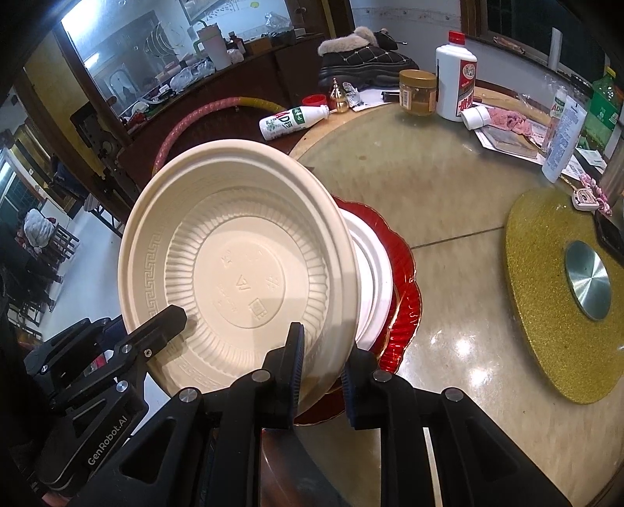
distance from the point at column 365, row 304 to the point at column 249, row 396 (centimetres)	10.5
the point at column 365, row 304 observed depth (centimetres)	15.6
3D distance between the point at column 130, row 308 and the point at column 445, row 236 (centimetres)	32.3
the point at column 335, row 223–the point at column 183, row 182 distance (centimetres)	9.1
the point at column 183, row 182 or the point at column 249, row 396 nearer camera	point at column 249, row 396
z offset the point at column 382, row 219 from the point at column 335, row 223 (centimetres)	10.7
nearest pick (the point at column 445, row 236, the point at column 130, row 308)	point at column 130, row 308
